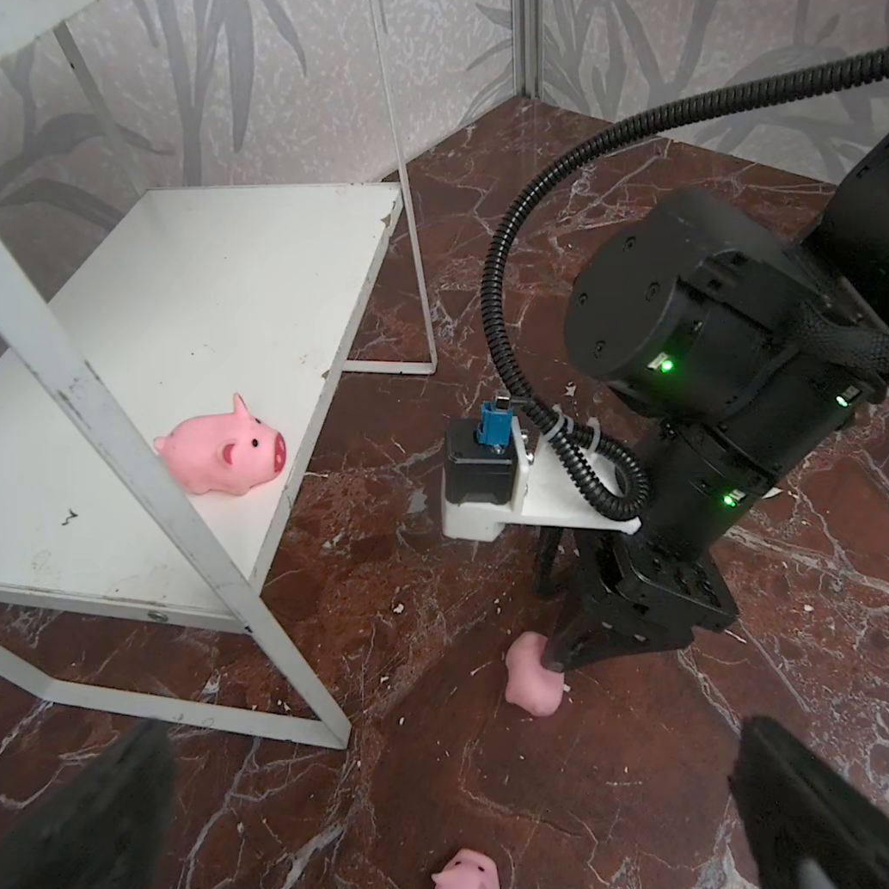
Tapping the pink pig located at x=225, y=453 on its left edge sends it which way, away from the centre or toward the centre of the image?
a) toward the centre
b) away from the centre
a) toward the centre
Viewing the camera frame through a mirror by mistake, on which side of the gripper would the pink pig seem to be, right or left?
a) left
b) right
b) right
